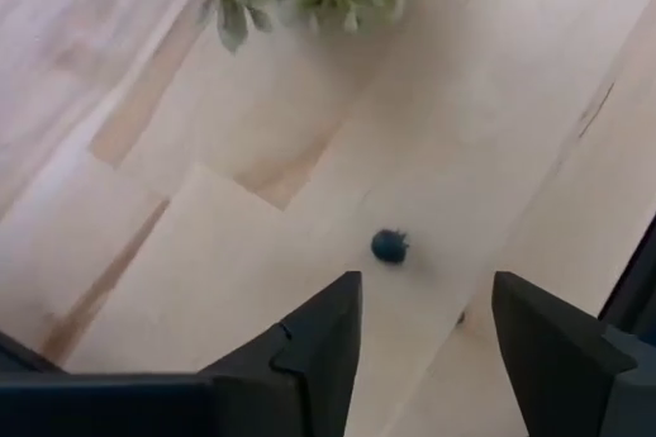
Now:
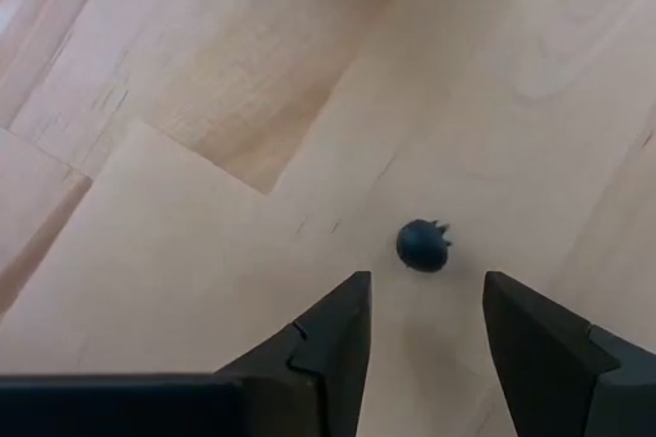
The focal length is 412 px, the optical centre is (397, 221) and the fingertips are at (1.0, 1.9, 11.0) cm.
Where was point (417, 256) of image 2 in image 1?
[385, 255]
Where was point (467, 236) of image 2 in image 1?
[423, 240]
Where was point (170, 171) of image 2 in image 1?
[219, 197]
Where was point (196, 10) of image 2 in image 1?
[241, 88]
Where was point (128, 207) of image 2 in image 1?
[192, 220]
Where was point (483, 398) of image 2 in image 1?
[439, 346]
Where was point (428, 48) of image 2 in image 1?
[399, 109]
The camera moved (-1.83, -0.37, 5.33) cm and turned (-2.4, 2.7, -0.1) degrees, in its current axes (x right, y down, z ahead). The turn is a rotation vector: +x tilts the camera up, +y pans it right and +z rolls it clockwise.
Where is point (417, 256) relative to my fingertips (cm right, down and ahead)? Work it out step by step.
Match in image 1: (385, 255)
Lens distortion: small
Corrected for the turn = (385, 255) rotated by (2.4, -2.7, 0.1) degrees = (366, 238)
Parallax in x = 366 - 417 = -51 px
Pixels from centre = 366 - 397 = -31 px
Depth = (focal length * move right - pixels from centre * move ahead) / parallax = (412 * (-1.83) - (-31) * 5.33) / (-51) = (-753.96 - (-165.23)) / (-51) = -588.73 / (-51) = 11.5 cm
Right of the camera = (x - centre x) * depth / focal length = (417 - 397) * 11.5 / 412 = 0.6 cm
Down from the camera = (y - centre y) * depth / focal length = (256 - 221) * 11.5 / 412 = 1.0 cm
Offset = (right, down, depth) - fingertips = (0.6, 1.0, 11.5) - (1.0, 1.9, 11.0) = (-0.4, -0.9, 0.5) cm
Would closing now pinch that exact spot? maybe
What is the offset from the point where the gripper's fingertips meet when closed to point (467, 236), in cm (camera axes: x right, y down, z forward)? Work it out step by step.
Match in image 1: (423, 240)
Lens distortion: small
Corrected for the turn = (423, 240) rotated by (2.4, -2.7, 0.1) degrees = (404, 223)
Parallax in x = 404 - 467 = -63 px
Pixels from centre = 404 - 397 = 7 px
Depth = (focal length * move right - pixels from centre * move ahead) / parallax = (412 * (-1.83) - 7 * 5.33) / (-63) = (-753.96 - 37.31) / (-63) = -791.27 / (-63) = 12.6 cm
Right of the camera = (x - centre x) * depth / focal length = (467 - 397) * 12.6 / 412 = 2.1 cm
Down from the camera = (y - centre y) * depth / focal length = (236 - 221) * 12.6 / 412 = 0.5 cm
Offset = (right, down, depth) - fingertips = (2.1, 0.5, 12.6) - (1.0, 1.9, 11.0) = (1.1, -1.4, 1.6) cm
Would closing now pinch that exact spot? no
